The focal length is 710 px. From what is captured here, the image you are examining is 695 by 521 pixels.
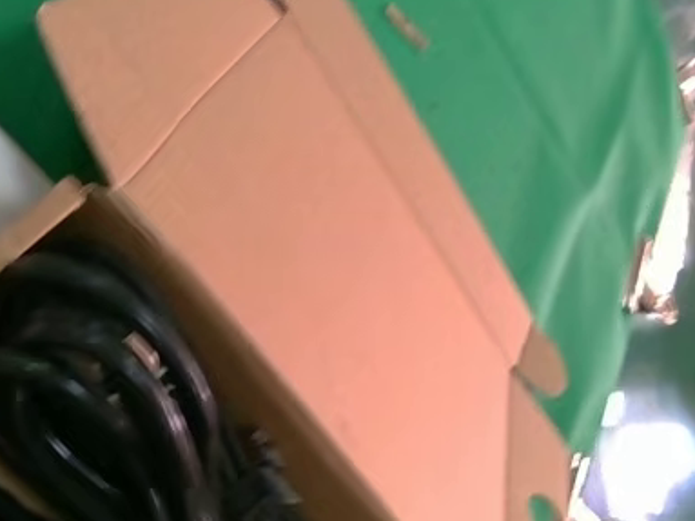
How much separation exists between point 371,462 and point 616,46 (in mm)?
496

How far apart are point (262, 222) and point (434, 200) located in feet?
0.53

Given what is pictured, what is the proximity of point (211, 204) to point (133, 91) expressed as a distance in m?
0.04

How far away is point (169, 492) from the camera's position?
18.0 cm

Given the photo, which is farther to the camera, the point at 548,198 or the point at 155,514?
the point at 548,198

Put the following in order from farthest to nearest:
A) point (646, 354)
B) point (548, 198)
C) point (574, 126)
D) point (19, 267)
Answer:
point (646, 354)
point (574, 126)
point (548, 198)
point (19, 267)

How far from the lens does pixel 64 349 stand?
17.2 cm

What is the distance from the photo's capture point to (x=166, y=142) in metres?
0.22

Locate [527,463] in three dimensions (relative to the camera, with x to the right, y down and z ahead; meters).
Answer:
(0.094, 0.107, 0.369)

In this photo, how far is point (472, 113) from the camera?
441 millimetres

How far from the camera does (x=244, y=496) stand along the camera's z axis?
219 millimetres

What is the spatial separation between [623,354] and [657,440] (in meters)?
2.35

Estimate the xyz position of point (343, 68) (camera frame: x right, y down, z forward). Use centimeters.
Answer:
(-0.2, -9.2, 35.1)

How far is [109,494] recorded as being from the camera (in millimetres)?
183

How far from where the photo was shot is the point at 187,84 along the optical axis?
24.1 centimetres

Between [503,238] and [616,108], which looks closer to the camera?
[503,238]

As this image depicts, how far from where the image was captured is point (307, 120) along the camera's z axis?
0.31 meters

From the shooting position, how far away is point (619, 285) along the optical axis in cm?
55.5

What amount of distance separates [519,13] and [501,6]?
22 millimetres

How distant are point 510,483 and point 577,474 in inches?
5.21

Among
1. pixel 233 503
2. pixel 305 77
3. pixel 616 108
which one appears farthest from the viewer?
pixel 616 108

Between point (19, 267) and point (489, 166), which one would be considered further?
point (489, 166)

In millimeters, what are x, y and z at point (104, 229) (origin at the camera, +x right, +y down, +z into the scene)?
(-67, -8, 193)
